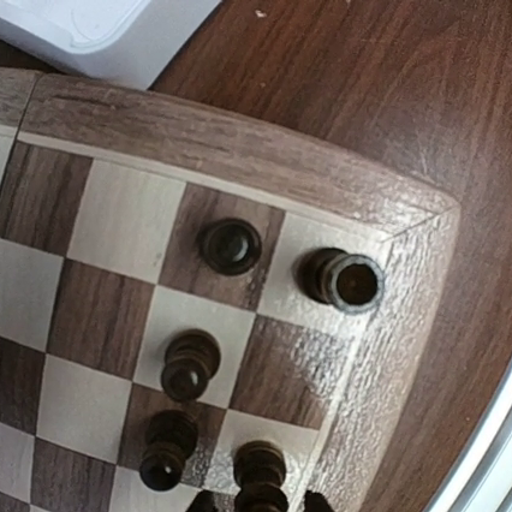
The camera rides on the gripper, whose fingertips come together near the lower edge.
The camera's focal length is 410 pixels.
How far is the dark brown wooden pawn at (172,432) from my fingertips?

3.4 cm

